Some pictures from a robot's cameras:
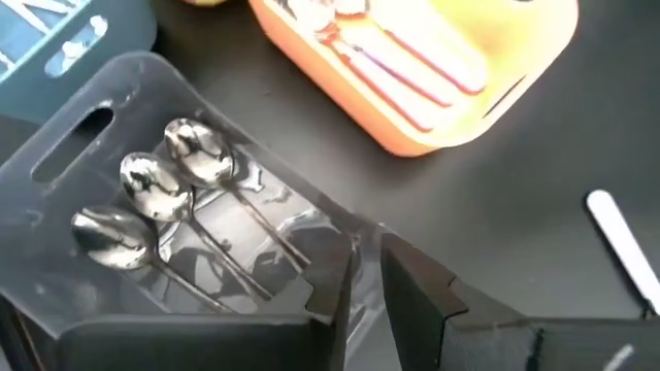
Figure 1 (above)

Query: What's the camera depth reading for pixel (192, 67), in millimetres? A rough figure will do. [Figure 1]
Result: 271
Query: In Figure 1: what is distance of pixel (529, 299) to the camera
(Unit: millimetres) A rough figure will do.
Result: 252
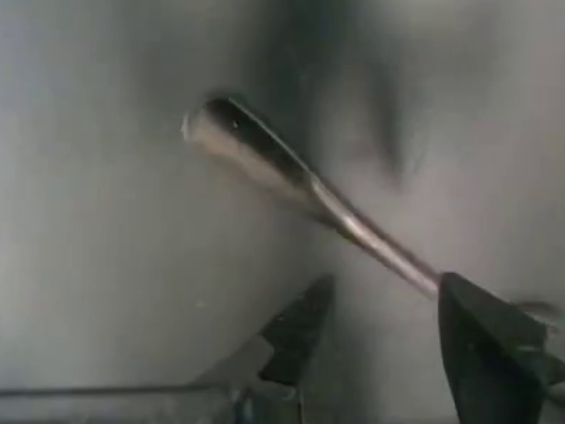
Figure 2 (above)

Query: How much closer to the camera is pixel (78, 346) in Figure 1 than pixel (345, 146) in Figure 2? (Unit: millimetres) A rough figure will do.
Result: 87
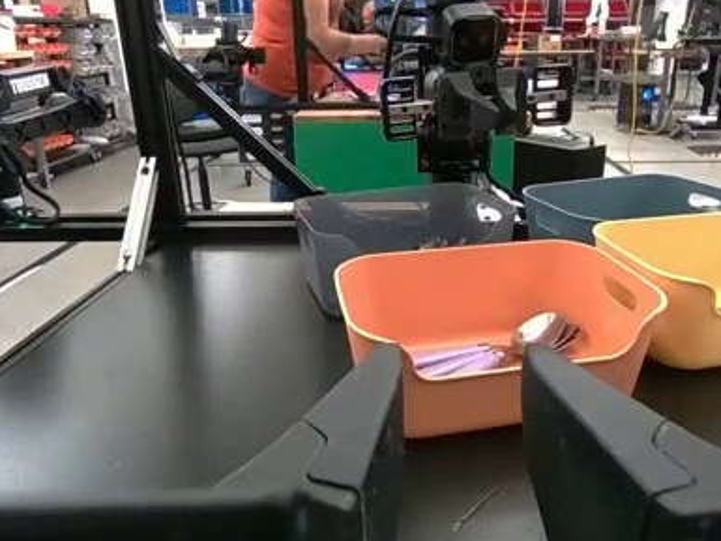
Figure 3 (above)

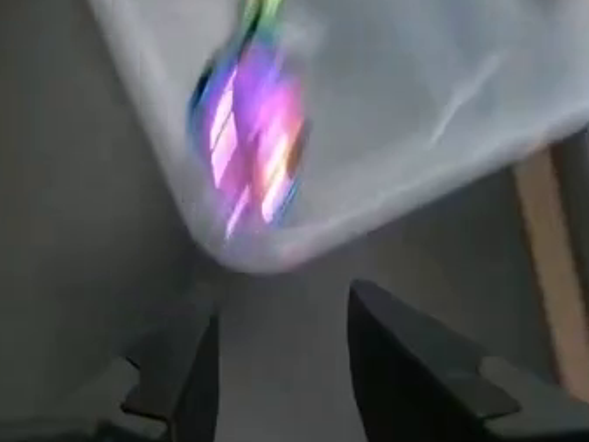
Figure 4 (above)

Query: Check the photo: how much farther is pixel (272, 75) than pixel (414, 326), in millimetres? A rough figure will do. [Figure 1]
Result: 199
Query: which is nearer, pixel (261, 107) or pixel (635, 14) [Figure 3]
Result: pixel (261, 107)
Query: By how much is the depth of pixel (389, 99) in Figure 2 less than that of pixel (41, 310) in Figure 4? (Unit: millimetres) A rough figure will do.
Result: 101
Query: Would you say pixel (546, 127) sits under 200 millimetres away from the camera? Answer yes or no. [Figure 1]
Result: no
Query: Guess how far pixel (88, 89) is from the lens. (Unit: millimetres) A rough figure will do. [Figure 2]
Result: 118
